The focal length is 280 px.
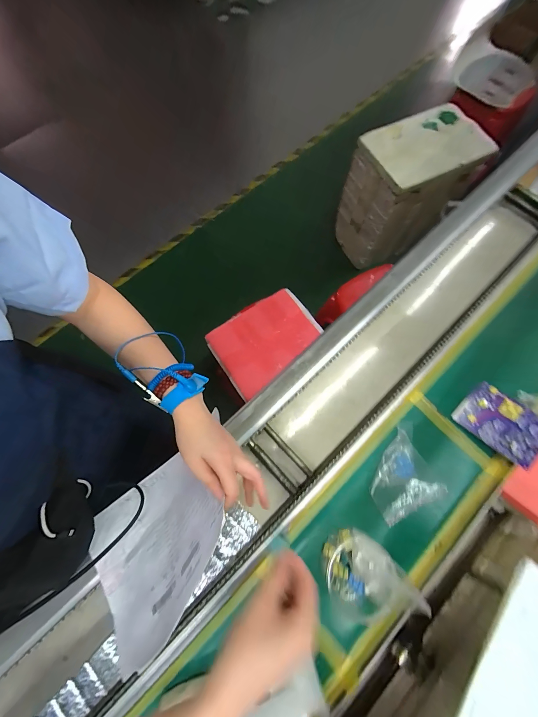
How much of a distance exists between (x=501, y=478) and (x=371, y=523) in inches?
8.97

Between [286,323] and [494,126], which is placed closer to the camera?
[286,323]

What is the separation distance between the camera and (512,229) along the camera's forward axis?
0.73m

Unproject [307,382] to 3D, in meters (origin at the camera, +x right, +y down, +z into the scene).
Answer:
(0.073, 0.045, 0.526)

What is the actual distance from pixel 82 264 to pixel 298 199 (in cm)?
165.6

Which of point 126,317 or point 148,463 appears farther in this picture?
point 148,463

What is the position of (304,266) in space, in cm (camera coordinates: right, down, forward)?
(24.2, -62.9, 189.2)

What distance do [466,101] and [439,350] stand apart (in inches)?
50.11

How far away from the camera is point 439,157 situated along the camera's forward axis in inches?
39.74

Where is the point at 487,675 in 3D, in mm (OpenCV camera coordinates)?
(246, 357, 313)

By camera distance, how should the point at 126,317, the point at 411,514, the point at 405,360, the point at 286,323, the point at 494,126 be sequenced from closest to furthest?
1. the point at 126,317
2. the point at 411,514
3. the point at 405,360
4. the point at 286,323
5. the point at 494,126

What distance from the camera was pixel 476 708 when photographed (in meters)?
0.30

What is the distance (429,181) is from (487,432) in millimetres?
919

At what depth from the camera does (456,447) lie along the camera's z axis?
481 millimetres

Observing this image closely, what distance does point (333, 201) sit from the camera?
1517 mm

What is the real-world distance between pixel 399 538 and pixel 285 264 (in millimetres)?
1825

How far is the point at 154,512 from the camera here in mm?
439

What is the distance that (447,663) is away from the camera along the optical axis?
1.411 ft

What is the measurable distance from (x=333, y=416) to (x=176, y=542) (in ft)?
1.30

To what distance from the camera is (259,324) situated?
85.8cm

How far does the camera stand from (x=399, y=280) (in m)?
0.57

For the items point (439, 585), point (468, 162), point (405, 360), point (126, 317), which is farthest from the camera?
point (468, 162)
